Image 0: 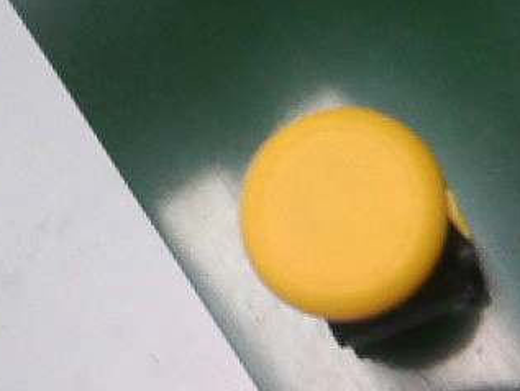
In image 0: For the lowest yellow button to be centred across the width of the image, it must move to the left.
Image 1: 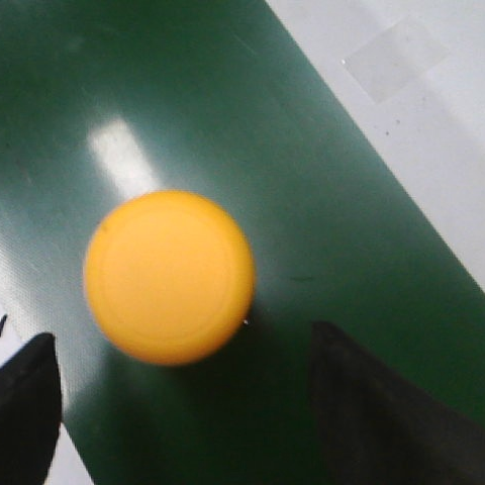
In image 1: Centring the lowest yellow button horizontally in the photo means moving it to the right.
